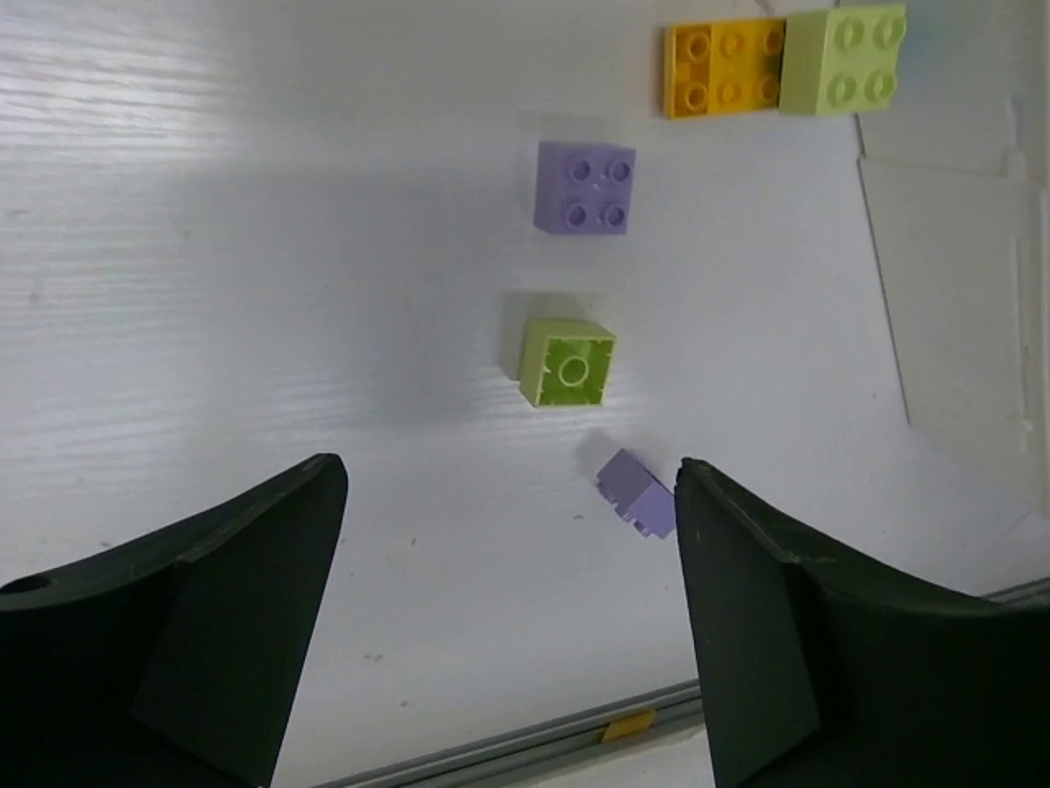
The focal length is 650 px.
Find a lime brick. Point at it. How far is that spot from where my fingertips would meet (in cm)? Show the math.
Where the fingertips would meet: at (498, 472), depth ≈ 14.9 cm
Lime brick: at (844, 50), depth ≈ 20.4 cm
Ahead = object depth - fingertip depth = 20.4 - 14.9 = 5.5 cm
Right of the fingertips ≈ 10.8 cm
Down from the fingertips ≈ -12.9 cm
Straight-line distance = √(ahead² + right² + down²) = √(5.5² + 10.8² + (-12.9)²) = 17.7 cm
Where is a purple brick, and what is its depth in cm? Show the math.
Pixel: (584, 179)
Edges: (536, 186), (631, 193)
Span in the image = √((631 - 536)² + (193 - 186)²) = 95 px
Physical span ≈ 3.5 cm
Depth = focal length × physical span / span in the image = 650 × 3.5 / 95 = 23.9 cm
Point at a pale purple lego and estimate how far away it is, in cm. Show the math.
Pixel: (635, 493)
Edges: (621, 516), (658, 479)
Span in the image = √((658 - 621)² + (516 - 479)²) = 52 px
Physical span ≈ 2.4 cm
Depth = focal length × physical span / span in the image = 650 × 2.4 / 52 = 30.0 cm
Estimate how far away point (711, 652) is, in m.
0.115
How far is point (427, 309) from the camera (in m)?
0.252
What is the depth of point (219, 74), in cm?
19.7
